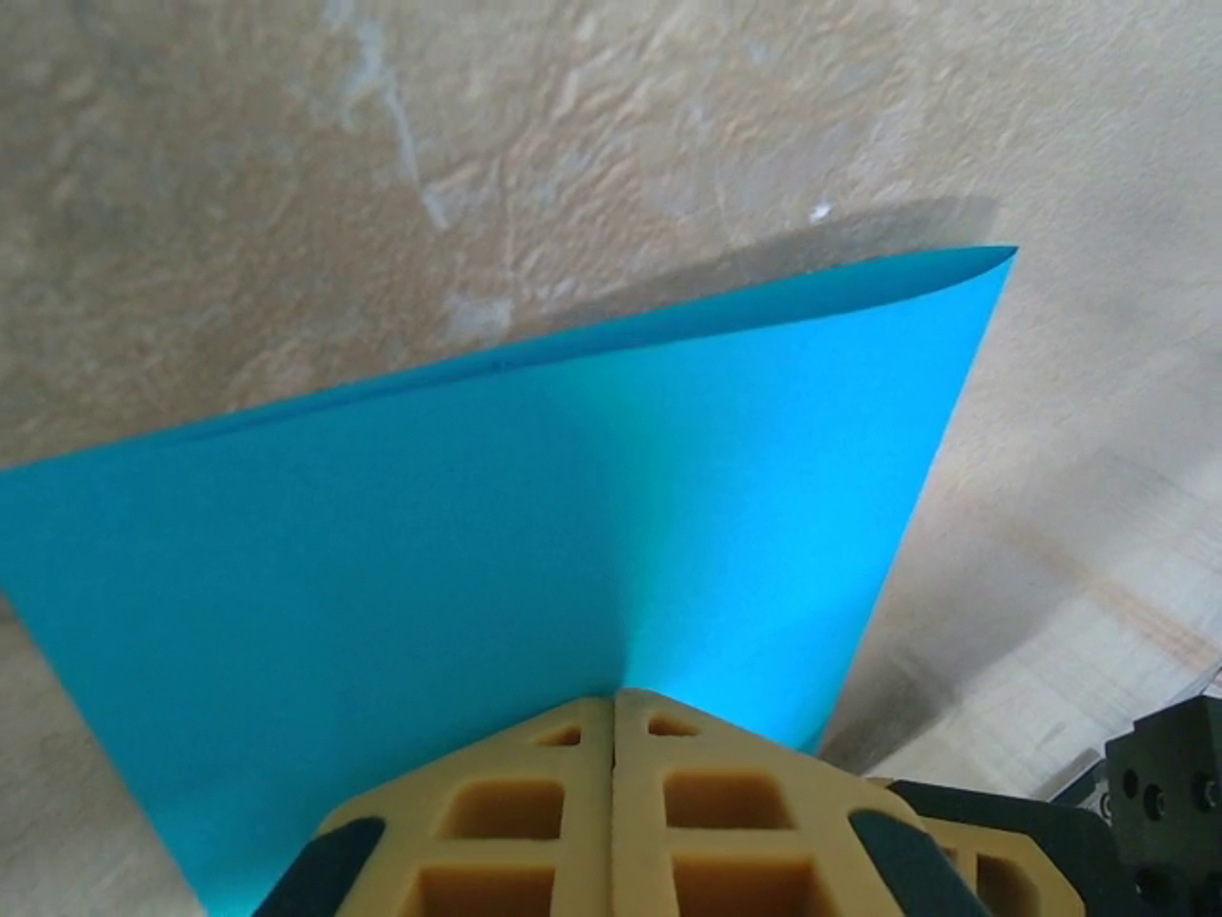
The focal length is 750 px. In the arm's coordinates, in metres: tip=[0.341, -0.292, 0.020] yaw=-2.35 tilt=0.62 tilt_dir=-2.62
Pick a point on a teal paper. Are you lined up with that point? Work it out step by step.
Teal paper: at (291, 600)
Spot straight below the gripper: (599, 712)
Offset right in the picture ≈ -0.029 m
Offset up in the picture ≈ 0.038 m
Picture right, in the arm's axes = (cos(yaw), sin(yaw)) = (cos(-2.35), sin(-2.35)) = (-0.703, -0.711)
Picture up, in the arm's axes = (-sin(yaw), cos(yaw)) = (0.711, -0.703)
Move = offset right × picture right + offset up × picture up = -0.029 × (-0.703, -0.711) + 0.038 × (0.711, -0.703) = (0.047, -0.006) m
Target = tip + move = (0.341, -0.292) + (0.047, -0.006) = (0.388, -0.298) m
Length of the move = √(0.047² + (-0.006)²) = 0.047 m
Lined up (within 0.02 m)? 0.047 ≥ 0.02, so no
